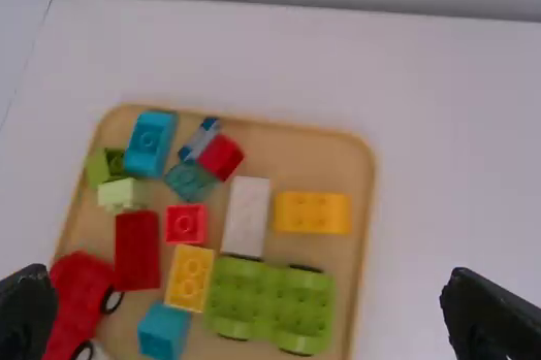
Prompt: Sweeping across the picture rightward, which of the yellow-orange brick at pixel (190, 277) or the yellow brick at pixel (312, 213) gets touched last?
Response: the yellow brick

Prompt: If the yellow brick at pixel (312, 213) were moved halfway toward the yellow-orange brick at pixel (190, 277), would it then be right of the yellow-orange brick at pixel (190, 277) in the camera's view?
Response: yes

Prompt: Taking image rows numbered from the bottom, is the row of the yellow brick at pixel (312, 213) minus the row of the yellow-orange brick at pixel (190, 277) positive or negative?
Response: positive

